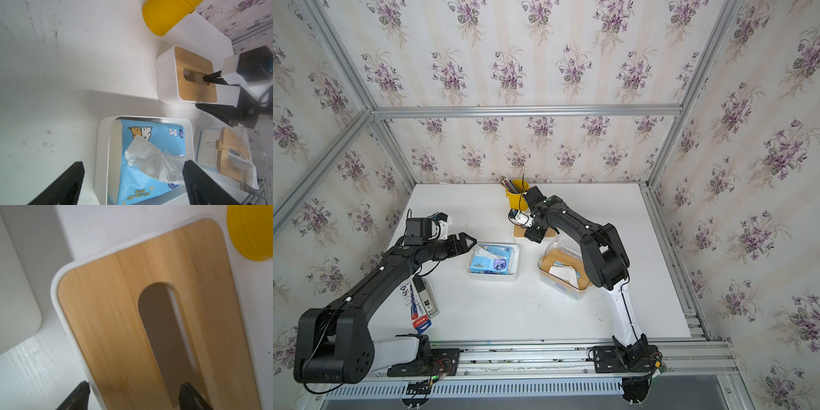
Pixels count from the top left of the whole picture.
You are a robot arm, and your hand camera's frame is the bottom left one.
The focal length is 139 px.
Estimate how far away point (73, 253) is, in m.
0.131
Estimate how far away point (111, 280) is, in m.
0.085
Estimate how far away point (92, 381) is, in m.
0.089
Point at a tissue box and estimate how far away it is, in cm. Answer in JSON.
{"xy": [115, 316], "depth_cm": 8.7}
